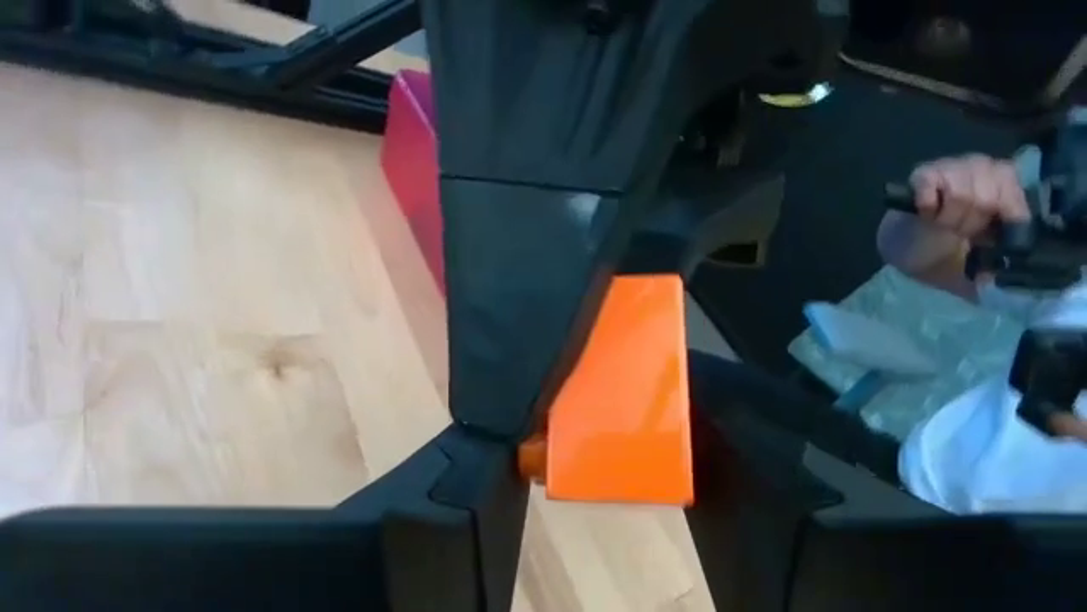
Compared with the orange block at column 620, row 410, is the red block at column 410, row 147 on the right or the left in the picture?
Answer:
Left.
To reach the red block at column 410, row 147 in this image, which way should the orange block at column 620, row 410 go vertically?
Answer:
Up.
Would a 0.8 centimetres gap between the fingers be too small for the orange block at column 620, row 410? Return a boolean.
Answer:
True
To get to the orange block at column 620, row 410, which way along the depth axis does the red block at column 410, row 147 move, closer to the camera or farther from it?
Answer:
Closer.
